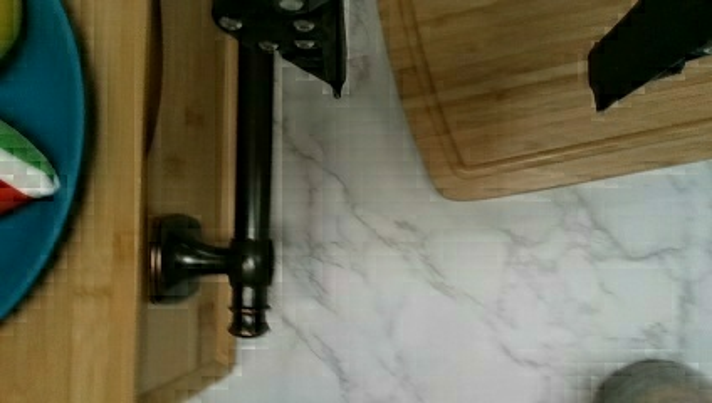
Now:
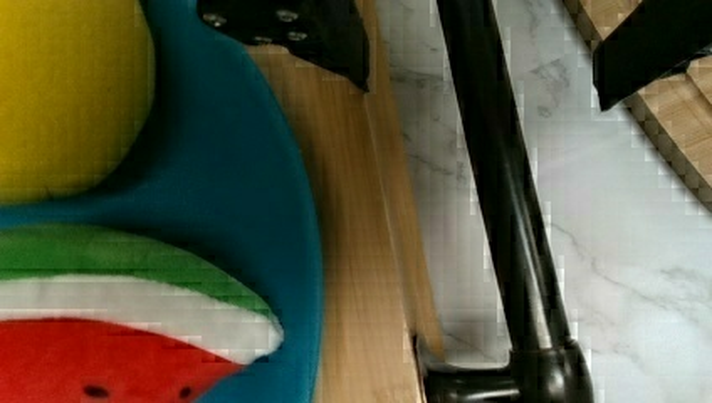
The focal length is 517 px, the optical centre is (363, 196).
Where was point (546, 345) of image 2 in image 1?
[251, 236]
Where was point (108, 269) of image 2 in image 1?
out of view
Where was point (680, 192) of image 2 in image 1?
[422, 170]
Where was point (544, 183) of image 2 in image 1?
[336, 145]
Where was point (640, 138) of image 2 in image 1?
[406, 127]
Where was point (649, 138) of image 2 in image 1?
[411, 128]
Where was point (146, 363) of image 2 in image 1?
out of view
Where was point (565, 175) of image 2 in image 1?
[351, 142]
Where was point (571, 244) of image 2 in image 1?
[343, 191]
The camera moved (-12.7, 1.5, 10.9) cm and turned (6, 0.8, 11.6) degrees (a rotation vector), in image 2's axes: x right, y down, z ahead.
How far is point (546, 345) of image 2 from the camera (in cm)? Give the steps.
Match in image 1: (251, 236)
Lens distortion: small
With the camera's turn undone = (251, 236) rotated by (-6, -0.8, -11.6) degrees = (258, 314)
Disparity in x = 258 − 546 = -288 px
Pixels from centre = 258 − 363 = -105 px
Depth = (focal length × move right − pixels from centre × move ahead) ÷ disparity = (517 × (-12.7) − (-105) × 10.9) ÷ (-288) = (-6565.9 − (-1144.5)) ÷ (-288) = -5421.4 ÷ (-288) = 18.8 cm
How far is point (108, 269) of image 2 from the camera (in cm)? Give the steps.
Match in image 1: out of view, so can't triangulate
Estimated depth ≈ 12.7 cm
